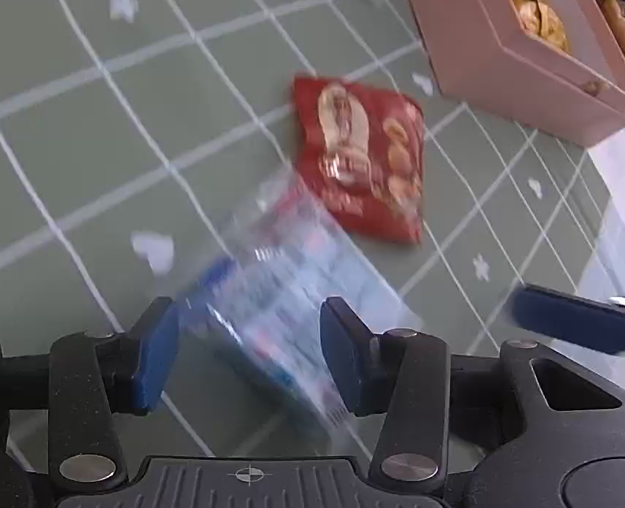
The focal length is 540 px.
* **pixel [608, 54] ↔ pixel [523, 56] distance (metres):** 0.191
* **camera range to pixel [573, 290] (metres):** 0.341
* **which nearer pixel [89, 65] or pixel [523, 56]:** pixel [89, 65]
* **estimated depth of pixel [36, 317] (metres):** 0.153
* **pixel [26, 500] ↔ pixel [36, 317] distance (metres):** 0.113
